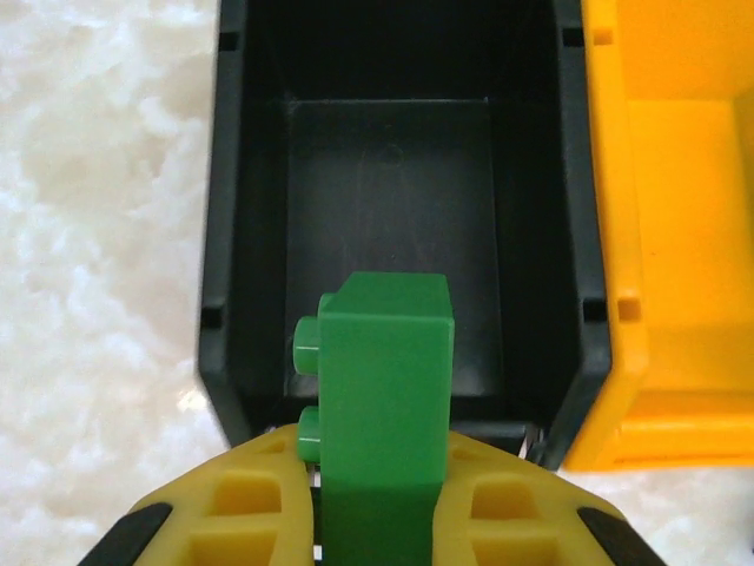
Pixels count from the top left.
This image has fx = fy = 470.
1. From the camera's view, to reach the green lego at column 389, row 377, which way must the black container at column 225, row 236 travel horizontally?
Right.
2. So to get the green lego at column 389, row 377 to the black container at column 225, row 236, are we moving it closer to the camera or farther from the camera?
Farther.
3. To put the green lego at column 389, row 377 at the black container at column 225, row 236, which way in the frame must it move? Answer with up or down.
Up.
